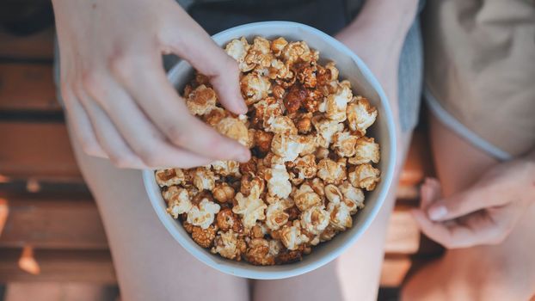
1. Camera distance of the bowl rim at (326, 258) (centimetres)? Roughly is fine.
About 45 cm
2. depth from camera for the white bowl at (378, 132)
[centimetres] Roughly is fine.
About 48 cm
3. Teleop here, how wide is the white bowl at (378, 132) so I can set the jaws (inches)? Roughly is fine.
About 6 in
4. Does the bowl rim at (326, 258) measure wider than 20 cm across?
No
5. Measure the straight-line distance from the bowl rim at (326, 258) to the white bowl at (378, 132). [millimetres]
About 86 mm
